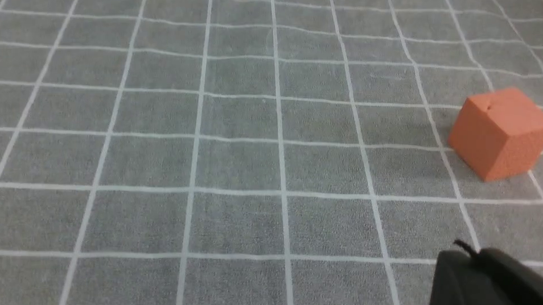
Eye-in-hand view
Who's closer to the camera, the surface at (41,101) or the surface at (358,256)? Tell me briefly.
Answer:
It looks like the surface at (358,256) is nearer.
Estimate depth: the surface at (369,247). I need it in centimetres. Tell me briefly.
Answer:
24.9 cm, roughly.
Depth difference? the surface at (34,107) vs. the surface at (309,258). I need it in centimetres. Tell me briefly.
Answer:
It's 5.2 cm deeper.
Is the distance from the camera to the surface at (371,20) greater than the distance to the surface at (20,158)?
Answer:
Yes
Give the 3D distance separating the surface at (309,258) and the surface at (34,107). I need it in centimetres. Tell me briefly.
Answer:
It comes to 17.8 cm.
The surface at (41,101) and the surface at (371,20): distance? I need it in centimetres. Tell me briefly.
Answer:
It's about 25.0 cm.
